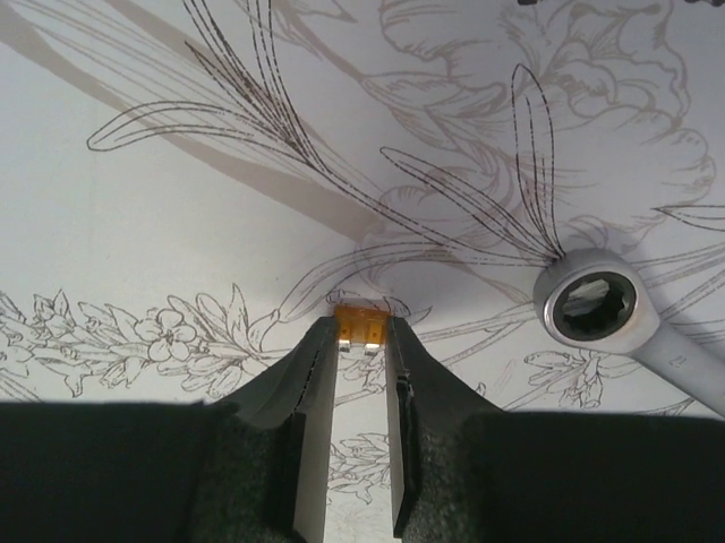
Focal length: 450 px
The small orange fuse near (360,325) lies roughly 0.4 centimeters from the fingertips.
